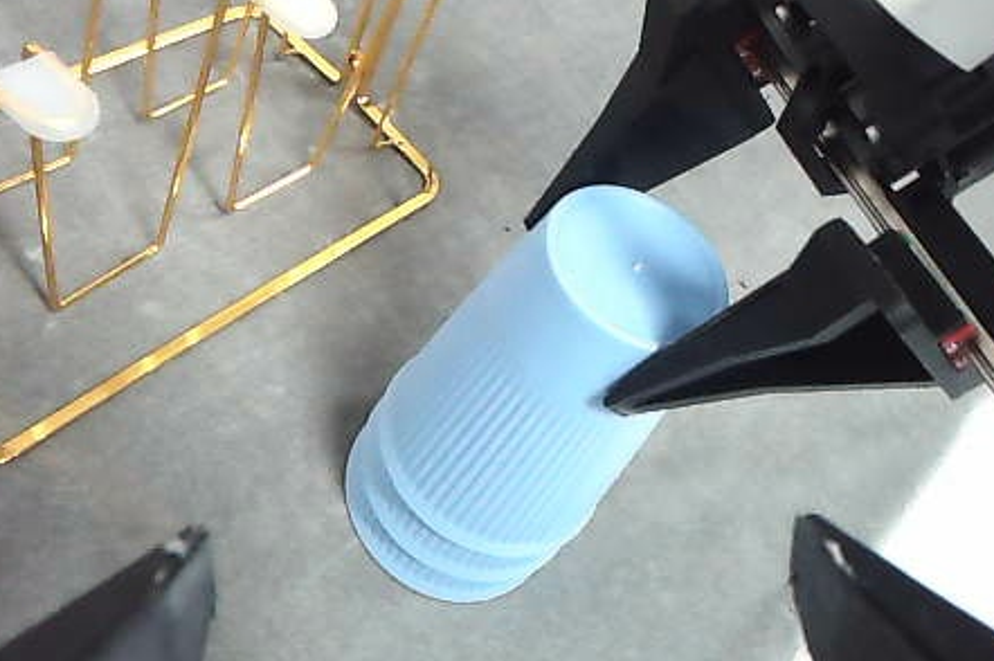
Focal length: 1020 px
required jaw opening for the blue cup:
6.7 centimeters.
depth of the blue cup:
30.0 centimeters.
